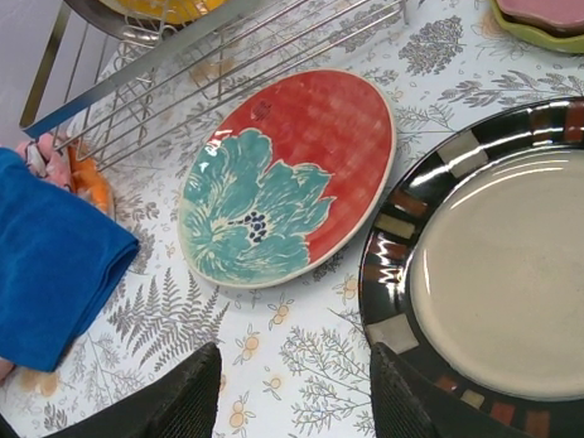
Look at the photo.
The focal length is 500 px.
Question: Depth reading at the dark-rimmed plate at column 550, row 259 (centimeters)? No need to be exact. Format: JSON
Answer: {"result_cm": 30}

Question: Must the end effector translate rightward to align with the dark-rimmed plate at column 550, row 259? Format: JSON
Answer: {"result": true}

